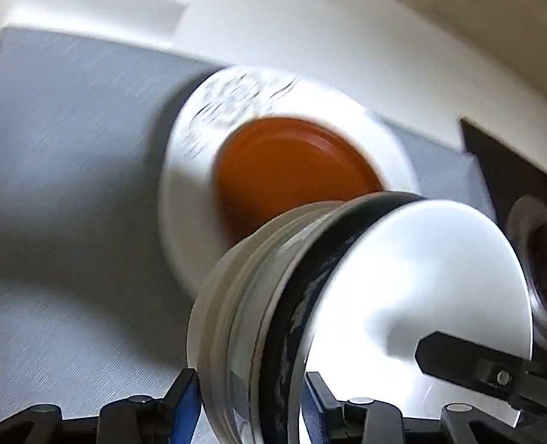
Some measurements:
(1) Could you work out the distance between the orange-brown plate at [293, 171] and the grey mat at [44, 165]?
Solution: They're about 180mm apart.
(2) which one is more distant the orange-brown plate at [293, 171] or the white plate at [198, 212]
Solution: My answer is the orange-brown plate.
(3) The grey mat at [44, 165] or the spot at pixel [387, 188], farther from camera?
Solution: The spot at pixel [387, 188], I'd say.
